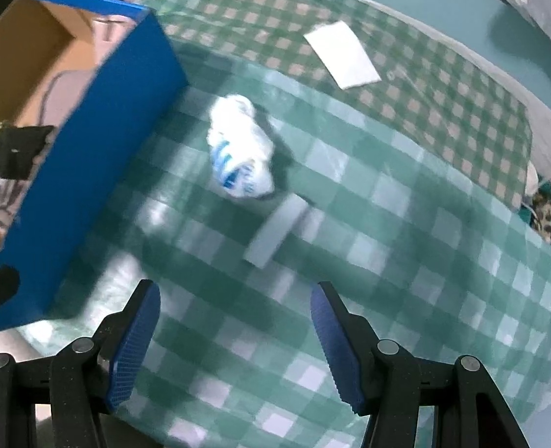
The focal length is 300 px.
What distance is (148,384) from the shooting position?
24.2cm

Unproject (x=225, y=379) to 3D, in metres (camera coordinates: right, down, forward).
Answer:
(-0.041, 0.142, 0.246)

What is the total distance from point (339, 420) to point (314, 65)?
0.668m

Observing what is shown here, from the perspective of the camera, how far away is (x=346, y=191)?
0.266 meters

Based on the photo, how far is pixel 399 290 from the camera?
25.8 centimetres

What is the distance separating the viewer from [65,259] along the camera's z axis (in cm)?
23.8

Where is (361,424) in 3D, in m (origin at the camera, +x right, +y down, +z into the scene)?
(0.091, 0.197, 0.243)

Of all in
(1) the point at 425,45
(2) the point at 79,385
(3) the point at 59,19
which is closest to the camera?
(2) the point at 79,385

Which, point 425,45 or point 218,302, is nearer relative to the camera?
point 218,302

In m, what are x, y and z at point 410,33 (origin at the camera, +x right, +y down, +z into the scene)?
(0.363, -0.472, 0.603)

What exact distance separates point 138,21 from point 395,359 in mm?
237

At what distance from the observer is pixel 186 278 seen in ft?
0.835

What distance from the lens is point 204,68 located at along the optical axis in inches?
10.83

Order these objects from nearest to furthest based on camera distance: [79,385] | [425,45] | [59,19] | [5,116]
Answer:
1. [79,385]
2. [59,19]
3. [5,116]
4. [425,45]

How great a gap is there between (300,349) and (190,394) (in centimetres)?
11.2

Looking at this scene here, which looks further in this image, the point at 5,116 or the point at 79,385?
the point at 5,116

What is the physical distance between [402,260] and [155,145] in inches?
10.10

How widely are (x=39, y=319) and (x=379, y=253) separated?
347 millimetres

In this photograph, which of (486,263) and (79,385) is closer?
(79,385)

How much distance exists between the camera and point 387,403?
0.199ft

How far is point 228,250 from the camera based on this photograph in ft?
0.847

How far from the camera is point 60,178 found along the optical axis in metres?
0.177

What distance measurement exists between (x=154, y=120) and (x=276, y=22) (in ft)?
1.908
